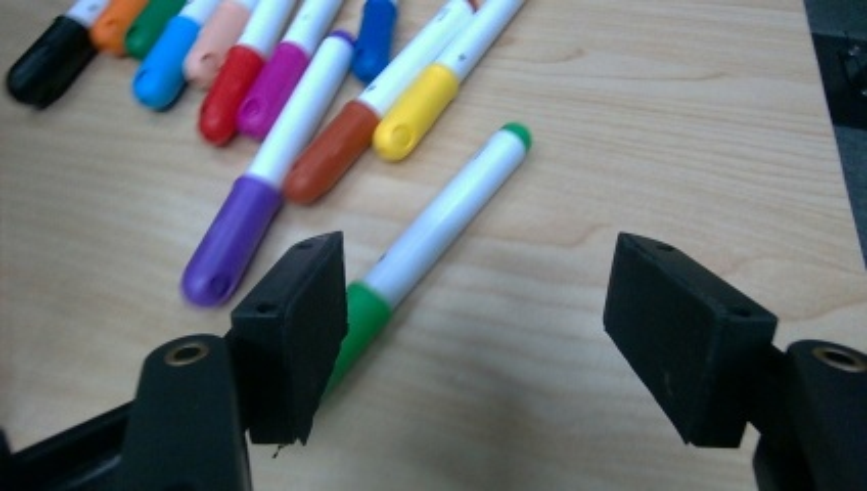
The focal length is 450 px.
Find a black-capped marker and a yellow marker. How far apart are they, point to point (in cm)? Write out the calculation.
Black-capped marker: pixel (50, 66), depth ~ 19.2 cm
Yellow marker: pixel (420, 107), depth ~ 17.5 cm
Gap across the image ~ 16.3 cm
Depth gap = 19.2 - 17.5 = 1.7 cm
Straight-line distance = sqrt(gap across the image**2 + depth gap**2) = sqrt(16.3**2 + 1.7**2) = 16.4 cm
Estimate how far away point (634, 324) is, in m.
0.090
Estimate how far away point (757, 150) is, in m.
0.183
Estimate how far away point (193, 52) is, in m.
0.190
